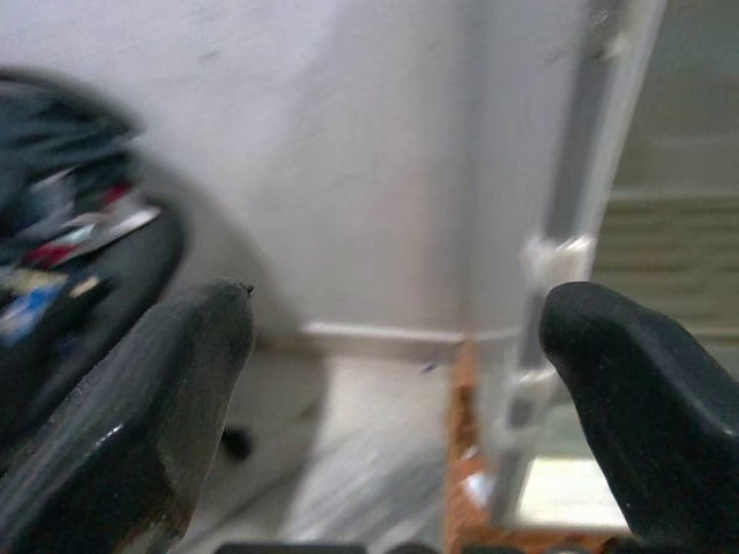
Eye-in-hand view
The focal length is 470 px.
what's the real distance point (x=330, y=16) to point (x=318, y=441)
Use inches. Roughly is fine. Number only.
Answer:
28
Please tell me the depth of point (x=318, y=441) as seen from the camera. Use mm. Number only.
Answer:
907
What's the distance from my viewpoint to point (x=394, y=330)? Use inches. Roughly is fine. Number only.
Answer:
39
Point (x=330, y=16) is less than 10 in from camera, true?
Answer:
nope
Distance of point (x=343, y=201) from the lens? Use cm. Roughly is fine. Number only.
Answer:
82
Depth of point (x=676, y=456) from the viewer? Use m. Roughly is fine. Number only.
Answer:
0.06
